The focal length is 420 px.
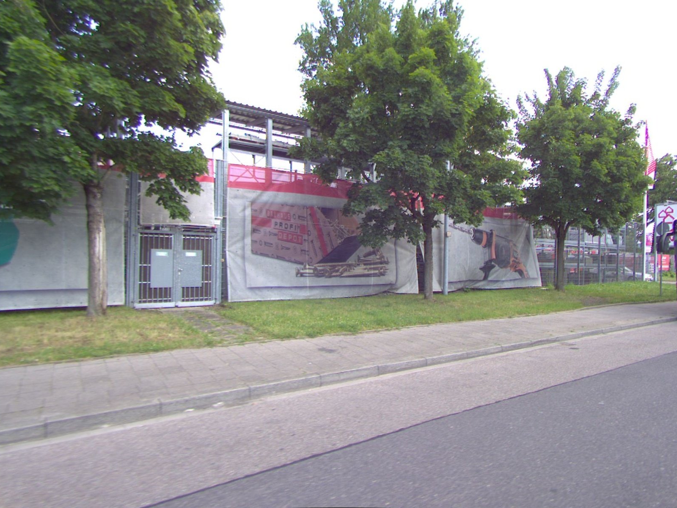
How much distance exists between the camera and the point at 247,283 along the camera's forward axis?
12.5 meters

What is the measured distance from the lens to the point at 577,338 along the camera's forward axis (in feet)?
28.1

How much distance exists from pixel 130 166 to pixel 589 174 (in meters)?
15.2

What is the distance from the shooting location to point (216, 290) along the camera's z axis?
12307 mm

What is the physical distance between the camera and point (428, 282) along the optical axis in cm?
1420

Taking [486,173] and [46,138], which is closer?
[46,138]

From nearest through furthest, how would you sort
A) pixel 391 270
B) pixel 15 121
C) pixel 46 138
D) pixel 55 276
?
1. pixel 15 121
2. pixel 46 138
3. pixel 55 276
4. pixel 391 270

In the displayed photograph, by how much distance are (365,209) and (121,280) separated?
7.18m

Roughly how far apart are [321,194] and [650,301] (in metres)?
12.5

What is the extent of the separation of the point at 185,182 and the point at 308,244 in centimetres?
479

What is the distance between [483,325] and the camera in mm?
9501

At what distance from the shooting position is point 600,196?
1619 centimetres

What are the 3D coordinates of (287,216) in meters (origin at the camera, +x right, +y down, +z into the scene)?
(-1.62, -1.15, 13.35)

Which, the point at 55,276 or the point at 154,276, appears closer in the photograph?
the point at 55,276

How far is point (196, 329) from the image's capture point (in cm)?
792

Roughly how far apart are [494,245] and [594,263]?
1084 centimetres

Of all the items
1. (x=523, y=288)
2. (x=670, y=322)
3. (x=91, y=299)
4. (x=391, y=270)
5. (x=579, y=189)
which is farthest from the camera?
(x=579, y=189)

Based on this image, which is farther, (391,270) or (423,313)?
(391,270)

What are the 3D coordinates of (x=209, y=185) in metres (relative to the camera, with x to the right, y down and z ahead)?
(-3.70, -1.90, 12.00)

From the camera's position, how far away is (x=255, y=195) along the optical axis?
1289cm

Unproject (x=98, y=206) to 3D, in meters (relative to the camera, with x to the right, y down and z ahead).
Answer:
(-5.03, -0.95, 8.78)

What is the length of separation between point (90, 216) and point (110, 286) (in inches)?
92.9

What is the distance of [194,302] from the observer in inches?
470
